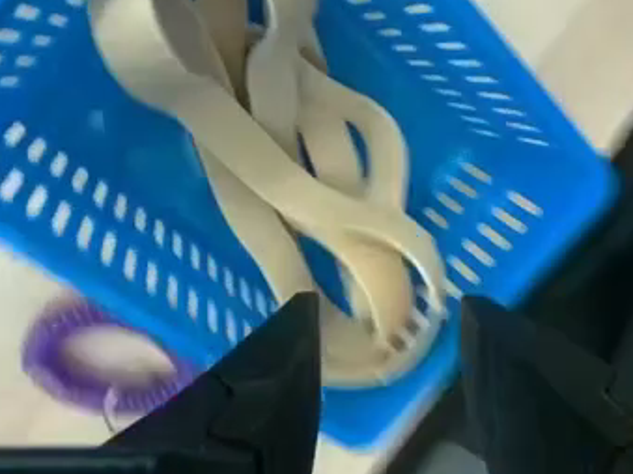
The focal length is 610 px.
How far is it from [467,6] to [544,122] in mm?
41

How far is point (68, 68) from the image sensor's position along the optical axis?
0.581 feet

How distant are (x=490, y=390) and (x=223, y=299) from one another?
0.114m

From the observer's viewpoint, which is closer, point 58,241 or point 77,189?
point 58,241

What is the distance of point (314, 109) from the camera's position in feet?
0.630

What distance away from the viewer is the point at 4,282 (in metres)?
0.199

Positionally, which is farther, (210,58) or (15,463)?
(210,58)

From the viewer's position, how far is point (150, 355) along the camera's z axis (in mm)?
222

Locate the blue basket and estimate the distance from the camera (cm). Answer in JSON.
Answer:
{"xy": [10, 122], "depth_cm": 16.7}

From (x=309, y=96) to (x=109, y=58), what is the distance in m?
0.069

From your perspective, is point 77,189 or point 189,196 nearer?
point 77,189

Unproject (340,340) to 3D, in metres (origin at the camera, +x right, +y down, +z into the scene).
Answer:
(0.008, 0.032, 0.189)

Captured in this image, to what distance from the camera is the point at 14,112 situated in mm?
169

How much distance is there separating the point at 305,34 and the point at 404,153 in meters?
0.048

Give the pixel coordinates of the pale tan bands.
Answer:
(273, 105)

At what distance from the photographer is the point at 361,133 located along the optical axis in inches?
7.88

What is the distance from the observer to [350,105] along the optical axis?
7.51 inches

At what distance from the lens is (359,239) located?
176 millimetres

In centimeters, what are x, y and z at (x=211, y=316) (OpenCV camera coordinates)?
(-3.0, 2.3, 17.5)
